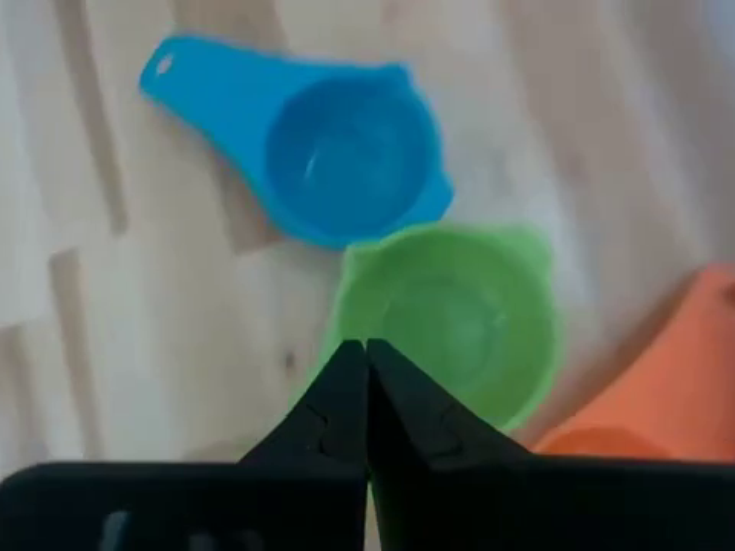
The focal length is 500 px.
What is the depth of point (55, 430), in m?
0.220
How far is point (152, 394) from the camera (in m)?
0.213
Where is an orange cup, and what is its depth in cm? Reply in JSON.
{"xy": [679, 407], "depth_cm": 16.6}
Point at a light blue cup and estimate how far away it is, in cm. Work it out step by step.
Location: (322, 127)
Opposite edges: (283, 228), (306, 61)
Apparent span = sqrt((306 - 283)**2 + (228 - 61)**2) = 169 px
Actual span ~ 6.4 cm
Distance from the camera = focal length * actual span / apparent span = 500 * 6.4 / 169 = 18.9 cm
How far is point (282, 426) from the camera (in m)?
0.068
